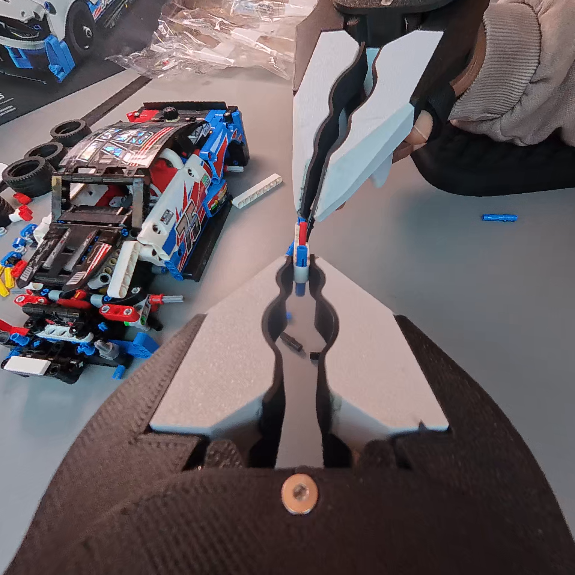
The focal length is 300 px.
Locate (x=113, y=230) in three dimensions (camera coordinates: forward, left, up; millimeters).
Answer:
(206, 114, 37)

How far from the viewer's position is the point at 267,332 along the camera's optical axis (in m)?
0.092

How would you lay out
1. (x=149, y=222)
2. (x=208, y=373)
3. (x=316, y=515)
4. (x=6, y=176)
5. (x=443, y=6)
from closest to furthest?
1. (x=316, y=515)
2. (x=208, y=373)
3. (x=443, y=6)
4. (x=149, y=222)
5. (x=6, y=176)

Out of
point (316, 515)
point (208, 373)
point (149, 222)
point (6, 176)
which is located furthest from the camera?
point (6, 176)

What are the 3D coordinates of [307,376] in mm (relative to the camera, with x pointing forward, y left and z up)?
(184, -13, -55)

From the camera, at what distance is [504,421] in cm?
6.3

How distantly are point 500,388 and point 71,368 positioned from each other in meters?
0.252

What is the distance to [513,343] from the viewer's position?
0.179 meters

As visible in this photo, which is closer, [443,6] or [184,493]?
[184,493]

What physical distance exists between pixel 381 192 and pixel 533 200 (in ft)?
0.410

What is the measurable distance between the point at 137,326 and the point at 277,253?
0.113 meters

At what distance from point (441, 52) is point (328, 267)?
0.113 m

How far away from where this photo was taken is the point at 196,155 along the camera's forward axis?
257 millimetres

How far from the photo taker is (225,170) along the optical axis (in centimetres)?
29.5

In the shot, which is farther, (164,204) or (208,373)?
(164,204)

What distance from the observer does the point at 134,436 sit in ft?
0.209

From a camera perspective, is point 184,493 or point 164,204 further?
point 164,204

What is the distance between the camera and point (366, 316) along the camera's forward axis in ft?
0.309

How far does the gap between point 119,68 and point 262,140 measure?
1.205 feet

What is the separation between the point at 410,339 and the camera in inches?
3.35

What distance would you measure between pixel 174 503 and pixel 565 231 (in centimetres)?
30.0

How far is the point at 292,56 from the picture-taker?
1.384 ft

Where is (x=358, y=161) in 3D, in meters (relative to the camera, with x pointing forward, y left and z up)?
(0.137, -0.033, 0.058)
